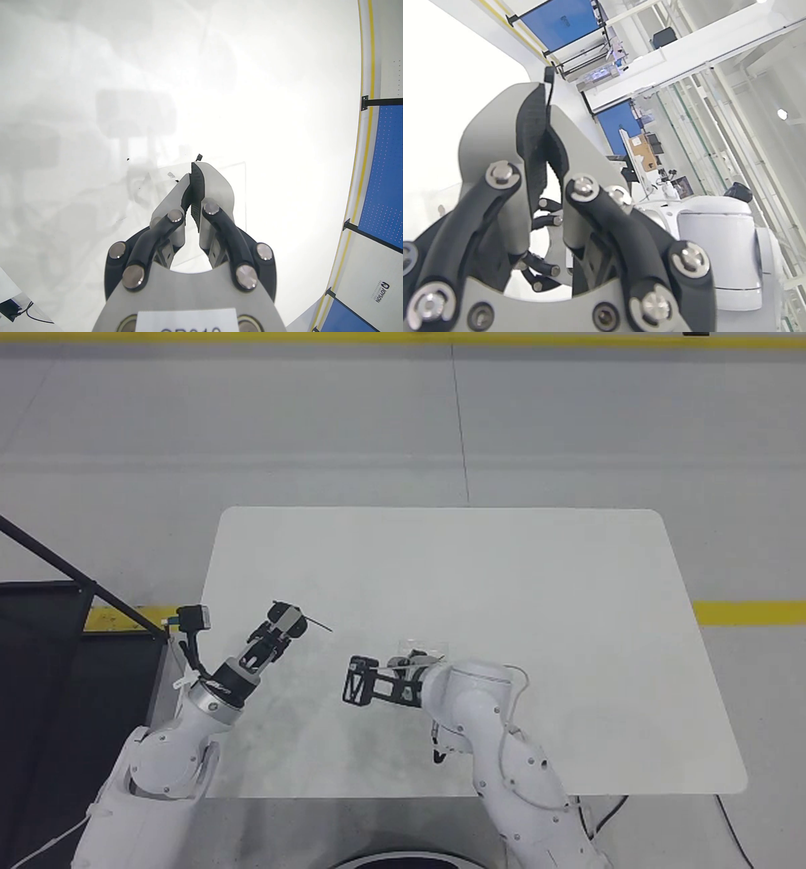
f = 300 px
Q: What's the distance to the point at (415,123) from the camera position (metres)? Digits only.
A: 0.32
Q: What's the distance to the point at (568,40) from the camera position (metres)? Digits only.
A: 4.62
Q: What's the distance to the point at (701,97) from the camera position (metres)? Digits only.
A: 6.50
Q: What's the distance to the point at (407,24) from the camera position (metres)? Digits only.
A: 0.35
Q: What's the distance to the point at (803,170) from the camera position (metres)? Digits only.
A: 6.07
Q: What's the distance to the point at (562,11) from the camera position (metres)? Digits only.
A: 3.72
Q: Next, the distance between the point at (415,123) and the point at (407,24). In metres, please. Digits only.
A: 0.16
